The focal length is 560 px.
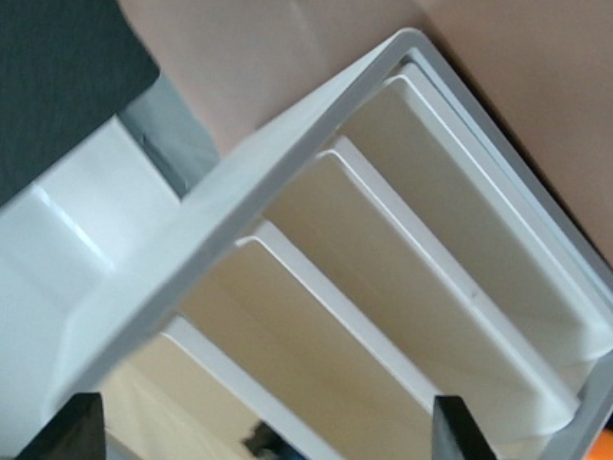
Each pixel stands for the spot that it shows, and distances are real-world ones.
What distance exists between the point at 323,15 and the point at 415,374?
0.255 m

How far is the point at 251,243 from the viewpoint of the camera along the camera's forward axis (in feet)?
0.993

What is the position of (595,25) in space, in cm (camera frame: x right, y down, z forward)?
(13.7, -9.7, 26.0)

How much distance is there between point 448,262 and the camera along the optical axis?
0.343 m

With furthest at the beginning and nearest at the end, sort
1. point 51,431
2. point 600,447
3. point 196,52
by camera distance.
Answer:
1. point 196,52
2. point 600,447
3. point 51,431

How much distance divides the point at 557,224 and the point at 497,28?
0.464 feet

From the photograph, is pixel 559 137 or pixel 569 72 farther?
pixel 559 137

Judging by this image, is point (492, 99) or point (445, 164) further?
point (445, 164)

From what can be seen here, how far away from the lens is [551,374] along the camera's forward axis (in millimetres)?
377

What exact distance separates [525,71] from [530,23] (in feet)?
0.102

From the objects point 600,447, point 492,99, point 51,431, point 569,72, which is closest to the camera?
point 51,431

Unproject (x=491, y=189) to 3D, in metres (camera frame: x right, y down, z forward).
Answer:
(0.121, -0.027, 0.365)

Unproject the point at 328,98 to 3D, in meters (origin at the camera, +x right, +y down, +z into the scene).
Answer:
(0.013, -0.079, 0.331)

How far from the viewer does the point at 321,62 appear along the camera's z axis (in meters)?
0.445

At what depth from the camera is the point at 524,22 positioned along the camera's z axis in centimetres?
28.7

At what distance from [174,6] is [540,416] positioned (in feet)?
1.595

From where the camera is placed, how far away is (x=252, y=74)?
0.539 metres

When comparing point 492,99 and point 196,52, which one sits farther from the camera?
point 196,52

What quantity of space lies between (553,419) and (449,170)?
185 millimetres

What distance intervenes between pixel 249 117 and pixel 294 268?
1.172 ft

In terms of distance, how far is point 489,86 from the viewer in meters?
0.338

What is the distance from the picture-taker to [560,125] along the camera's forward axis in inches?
12.65

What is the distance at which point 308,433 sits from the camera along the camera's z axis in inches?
11.86
